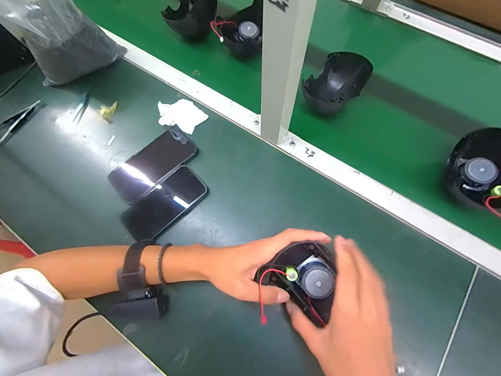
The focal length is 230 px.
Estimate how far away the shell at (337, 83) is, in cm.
44.5
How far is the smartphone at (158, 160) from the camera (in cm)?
43.8
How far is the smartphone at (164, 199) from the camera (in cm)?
40.9
